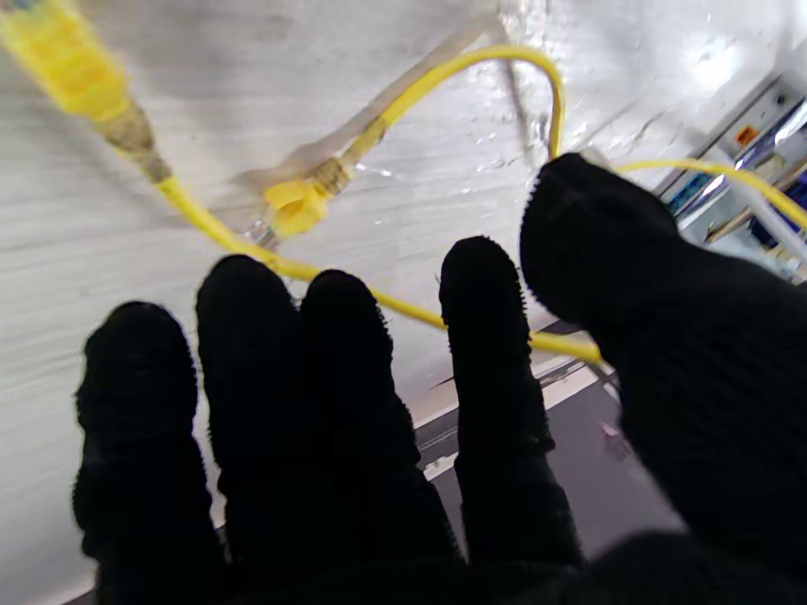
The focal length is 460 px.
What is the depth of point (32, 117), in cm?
9.0
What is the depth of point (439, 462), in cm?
55.7
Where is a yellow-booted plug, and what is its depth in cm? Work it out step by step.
Position in the image: (296, 198)
Edges: (271, 217), (350, 179)
Size in the image = √((350 − 271)² + (217 − 179)²) = 88 px
Real size ≈ 3.0 cm
Distance = focal length × real size / size in the image = 460 × 3.0 / 88 = 15.7 cm
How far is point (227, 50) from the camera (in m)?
0.101
